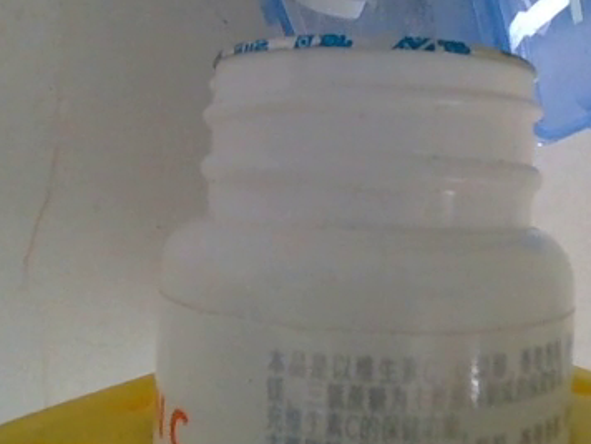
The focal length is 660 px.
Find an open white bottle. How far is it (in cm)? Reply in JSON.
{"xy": [364, 303], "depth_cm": 5.3}
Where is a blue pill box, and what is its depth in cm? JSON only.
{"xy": [590, 5], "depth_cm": 8.8}
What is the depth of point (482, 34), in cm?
8.9
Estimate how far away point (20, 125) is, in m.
0.10
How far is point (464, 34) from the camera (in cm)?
9.0
